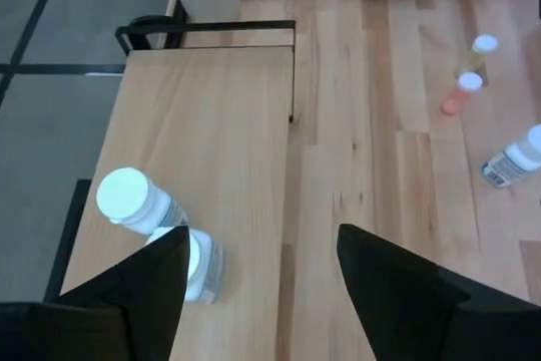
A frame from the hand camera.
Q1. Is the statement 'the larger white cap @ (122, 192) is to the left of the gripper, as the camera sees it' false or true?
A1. true

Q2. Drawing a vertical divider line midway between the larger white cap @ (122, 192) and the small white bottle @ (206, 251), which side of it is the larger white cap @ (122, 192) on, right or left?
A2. left

